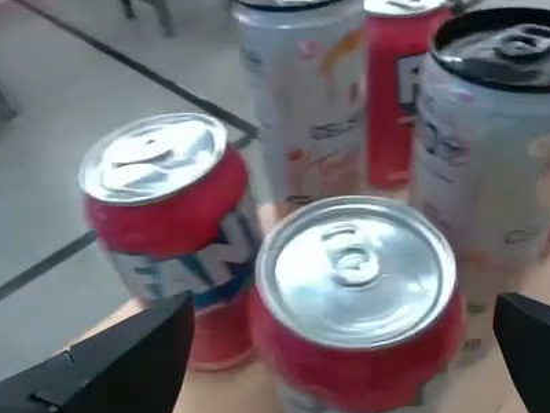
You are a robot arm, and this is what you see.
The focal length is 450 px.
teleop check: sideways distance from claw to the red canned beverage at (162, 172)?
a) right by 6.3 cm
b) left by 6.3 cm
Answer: b)
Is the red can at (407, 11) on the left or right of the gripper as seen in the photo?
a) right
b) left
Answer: a)
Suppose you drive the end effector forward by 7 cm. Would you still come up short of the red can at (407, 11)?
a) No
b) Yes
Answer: b)
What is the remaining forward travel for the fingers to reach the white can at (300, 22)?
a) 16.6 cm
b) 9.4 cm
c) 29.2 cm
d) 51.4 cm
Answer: b)
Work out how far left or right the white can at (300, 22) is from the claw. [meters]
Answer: left by 0.014 m
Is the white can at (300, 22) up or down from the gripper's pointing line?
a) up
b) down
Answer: a)
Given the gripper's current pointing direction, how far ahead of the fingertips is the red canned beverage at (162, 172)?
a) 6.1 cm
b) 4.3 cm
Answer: a)
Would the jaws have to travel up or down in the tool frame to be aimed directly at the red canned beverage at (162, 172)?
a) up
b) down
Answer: a)
